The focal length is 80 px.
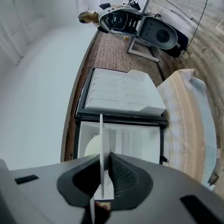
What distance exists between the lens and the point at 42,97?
1.934ft

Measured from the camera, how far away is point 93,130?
1.666ft

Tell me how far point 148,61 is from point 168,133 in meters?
1.579

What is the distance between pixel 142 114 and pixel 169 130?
0.210 m

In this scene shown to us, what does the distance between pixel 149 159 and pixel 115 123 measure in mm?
319

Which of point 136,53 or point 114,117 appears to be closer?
point 114,117

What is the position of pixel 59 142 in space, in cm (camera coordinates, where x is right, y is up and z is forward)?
(-42.6, -25.2, 50.9)

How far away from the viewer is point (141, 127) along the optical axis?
1.256 ft

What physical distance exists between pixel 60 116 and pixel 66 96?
0.647 ft

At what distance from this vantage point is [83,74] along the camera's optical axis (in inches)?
36.13

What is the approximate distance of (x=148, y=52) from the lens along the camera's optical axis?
1471 millimetres

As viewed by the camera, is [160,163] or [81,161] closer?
[81,161]

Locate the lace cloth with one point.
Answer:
[187,124]

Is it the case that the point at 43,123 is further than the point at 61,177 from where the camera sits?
Yes

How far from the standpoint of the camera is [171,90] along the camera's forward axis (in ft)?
1.312

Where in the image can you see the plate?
(101, 140)

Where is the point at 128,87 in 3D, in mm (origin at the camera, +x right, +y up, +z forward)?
(98, 142, 439)

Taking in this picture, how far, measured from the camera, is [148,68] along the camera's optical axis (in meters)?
1.276

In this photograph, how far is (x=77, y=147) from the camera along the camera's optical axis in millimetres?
292
